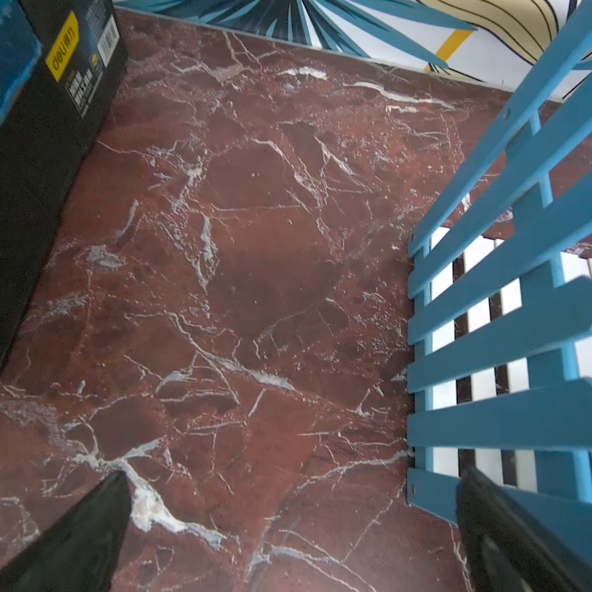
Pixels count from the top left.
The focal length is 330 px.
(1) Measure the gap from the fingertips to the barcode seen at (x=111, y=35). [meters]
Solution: 0.389
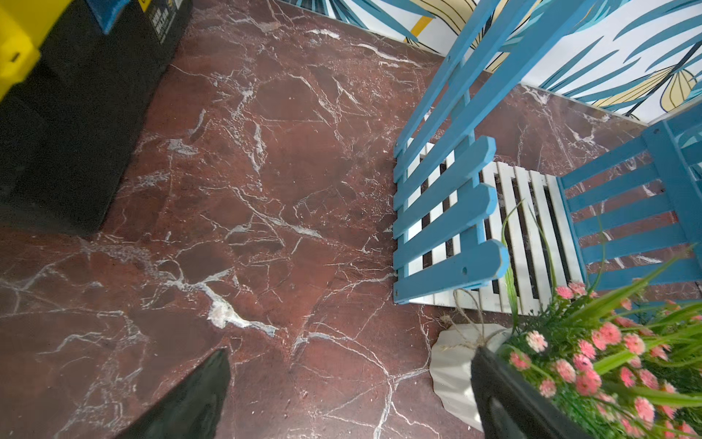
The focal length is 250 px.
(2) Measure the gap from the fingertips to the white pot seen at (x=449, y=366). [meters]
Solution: 0.195
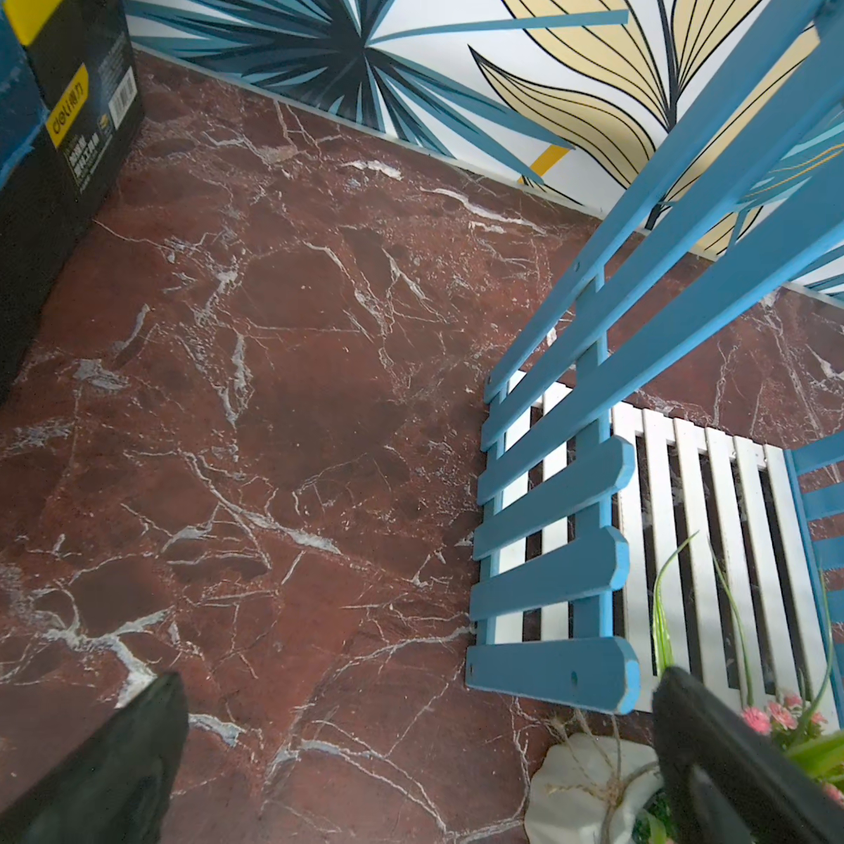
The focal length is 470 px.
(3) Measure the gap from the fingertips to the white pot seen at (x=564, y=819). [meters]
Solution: 0.221
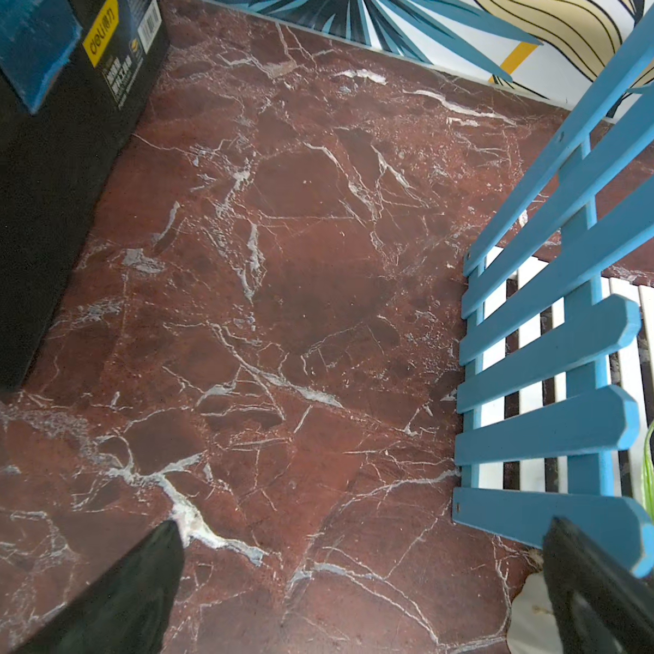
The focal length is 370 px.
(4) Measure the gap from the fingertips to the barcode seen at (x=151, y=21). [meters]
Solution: 0.405
